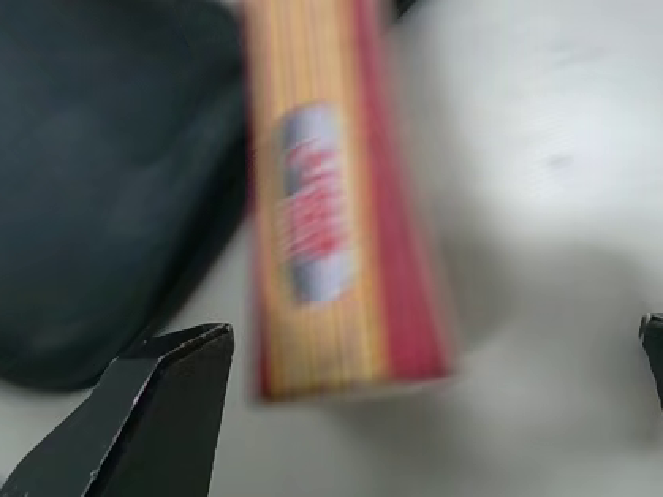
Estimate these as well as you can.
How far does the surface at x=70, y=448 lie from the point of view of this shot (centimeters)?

6.3cm

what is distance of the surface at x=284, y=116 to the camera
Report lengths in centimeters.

11.8cm

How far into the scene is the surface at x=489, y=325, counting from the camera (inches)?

4.6in

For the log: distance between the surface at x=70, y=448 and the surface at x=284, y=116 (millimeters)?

73mm

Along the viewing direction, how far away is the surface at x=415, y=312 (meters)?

0.103m

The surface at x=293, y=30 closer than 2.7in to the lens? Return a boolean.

false

